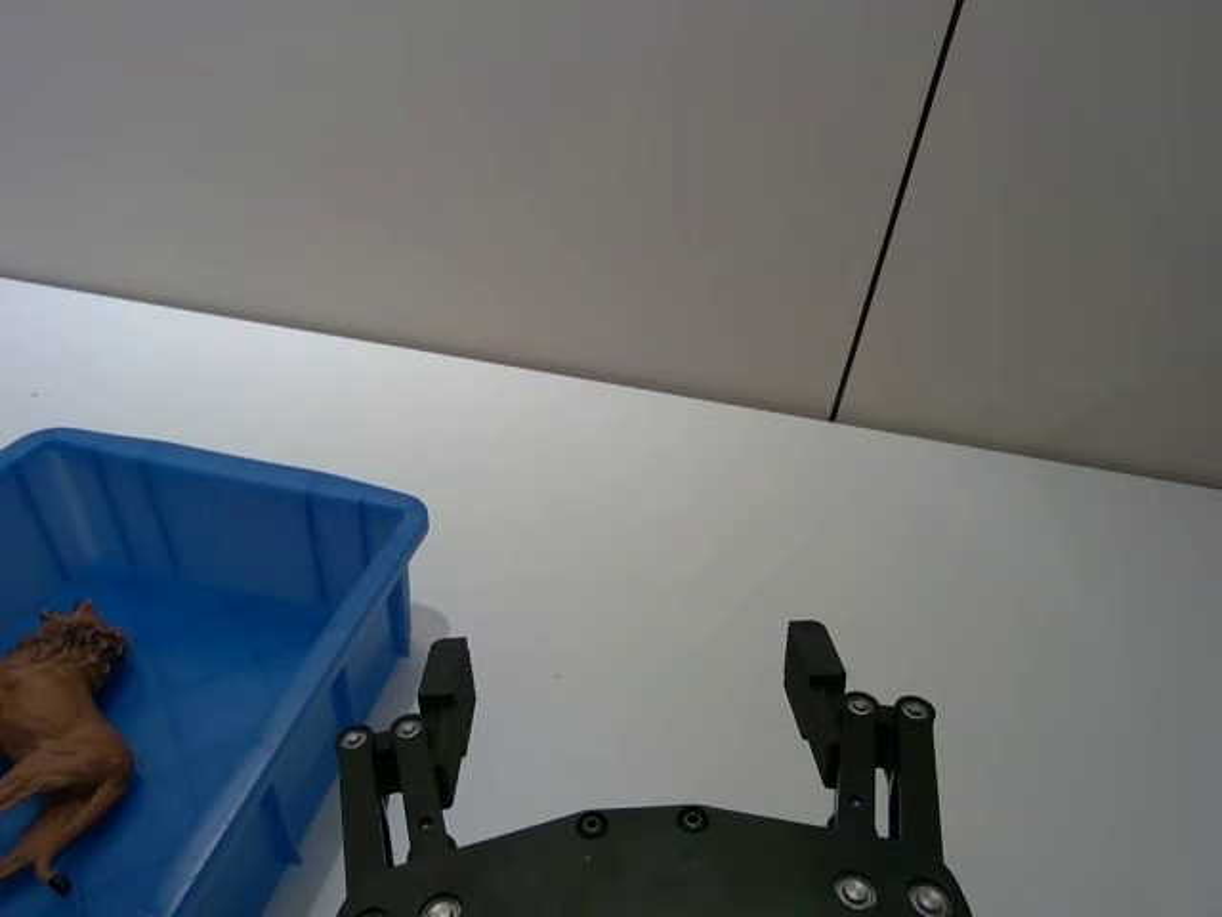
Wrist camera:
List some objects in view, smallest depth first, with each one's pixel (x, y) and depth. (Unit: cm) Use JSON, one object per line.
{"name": "brown lion figurine", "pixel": [60, 746], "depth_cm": 25.3}
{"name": "blue plastic bin", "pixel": [264, 612], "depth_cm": 33.9}

